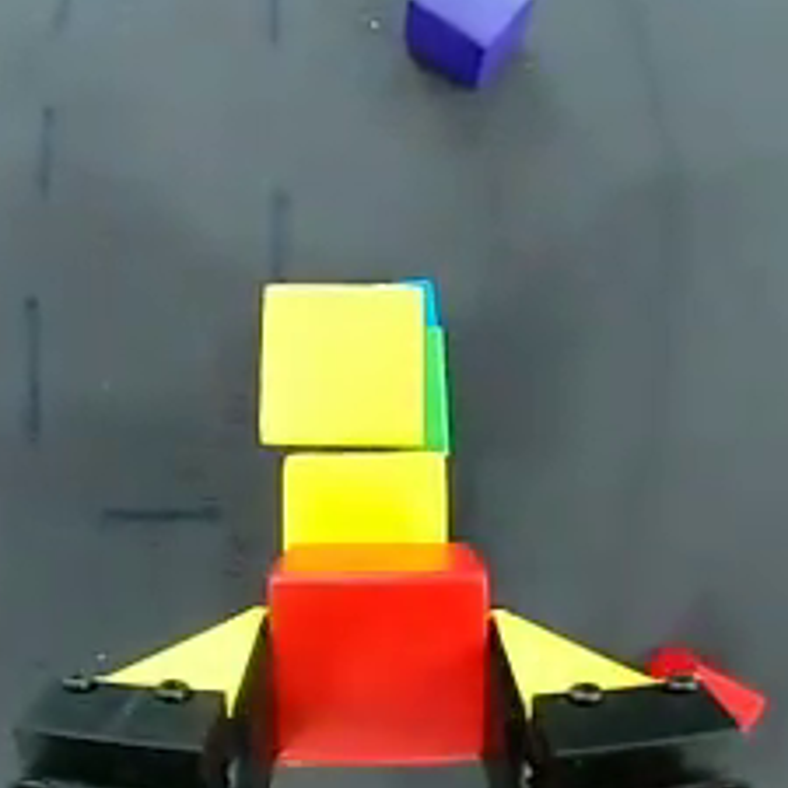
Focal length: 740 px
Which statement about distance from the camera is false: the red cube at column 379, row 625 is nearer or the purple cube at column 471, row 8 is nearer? the purple cube is nearer
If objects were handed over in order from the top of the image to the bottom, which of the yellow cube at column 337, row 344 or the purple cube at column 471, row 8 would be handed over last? the yellow cube
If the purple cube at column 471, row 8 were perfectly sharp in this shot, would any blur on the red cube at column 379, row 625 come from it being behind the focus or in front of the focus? in front of the focus
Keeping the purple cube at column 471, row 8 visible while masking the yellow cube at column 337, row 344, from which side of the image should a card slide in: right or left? left
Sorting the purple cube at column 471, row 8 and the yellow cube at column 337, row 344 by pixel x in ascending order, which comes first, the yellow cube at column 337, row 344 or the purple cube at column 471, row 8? the yellow cube
